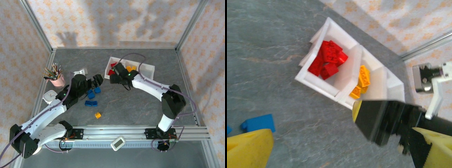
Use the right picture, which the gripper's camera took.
The tray located at [332, 89] lies roughly 9.4 inches from the fingertips.
The blue legos located at [258, 123] lies roughly 7.2 inches from the fingertips.
